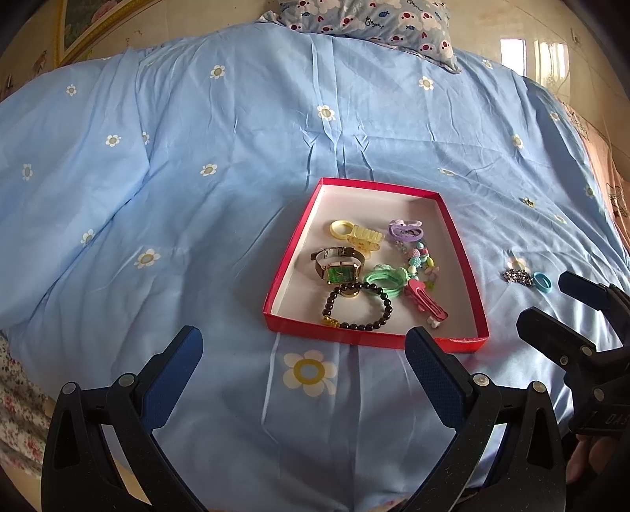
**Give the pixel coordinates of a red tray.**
(468, 275)

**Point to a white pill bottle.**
I don't see the white pill bottle anywhere in the frame.

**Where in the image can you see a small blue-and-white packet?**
I can't see the small blue-and-white packet here.

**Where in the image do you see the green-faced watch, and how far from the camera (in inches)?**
(340, 271), 9.8 inches

